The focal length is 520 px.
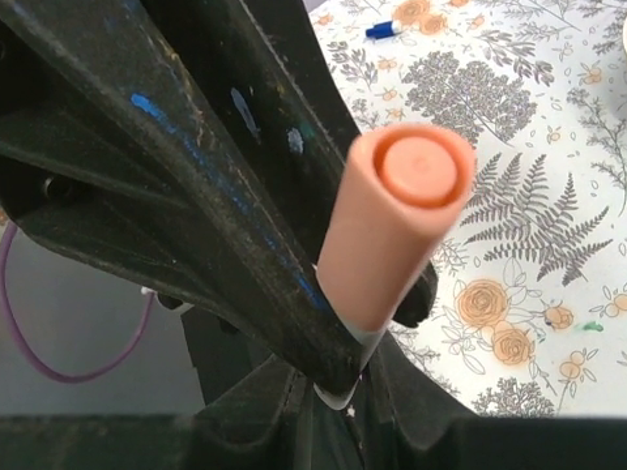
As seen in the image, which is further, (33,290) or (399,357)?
(33,290)

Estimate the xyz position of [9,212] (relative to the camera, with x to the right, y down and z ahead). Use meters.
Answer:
(-0.061, -0.004, 0.106)

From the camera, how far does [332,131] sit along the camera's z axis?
86 millimetres

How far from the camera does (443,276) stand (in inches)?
16.36

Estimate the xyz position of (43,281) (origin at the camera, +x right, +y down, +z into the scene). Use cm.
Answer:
(-35.0, 6.1, 68.5)

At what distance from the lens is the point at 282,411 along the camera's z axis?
0.261 ft

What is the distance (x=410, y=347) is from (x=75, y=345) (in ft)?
1.322

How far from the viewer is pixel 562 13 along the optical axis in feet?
1.585

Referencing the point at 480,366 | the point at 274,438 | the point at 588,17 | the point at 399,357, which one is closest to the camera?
the point at 274,438

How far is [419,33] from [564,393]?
0.404 m

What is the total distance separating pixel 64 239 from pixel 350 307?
65 millimetres

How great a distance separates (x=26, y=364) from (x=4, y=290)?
13.4 cm

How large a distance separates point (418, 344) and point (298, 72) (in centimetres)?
34.5

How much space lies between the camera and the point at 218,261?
0.085 metres

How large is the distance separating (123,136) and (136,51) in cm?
1.9

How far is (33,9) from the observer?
0.065 metres

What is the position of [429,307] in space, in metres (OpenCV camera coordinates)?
(0.020, 0.013, 0.088)

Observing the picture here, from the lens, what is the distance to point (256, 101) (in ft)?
0.279

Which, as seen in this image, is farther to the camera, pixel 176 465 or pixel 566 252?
pixel 566 252

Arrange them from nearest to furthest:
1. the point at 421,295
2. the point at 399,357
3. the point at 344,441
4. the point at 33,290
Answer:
the point at 421,295, the point at 399,357, the point at 344,441, the point at 33,290

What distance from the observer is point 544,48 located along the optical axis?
474 mm

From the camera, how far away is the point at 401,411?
3.10 inches
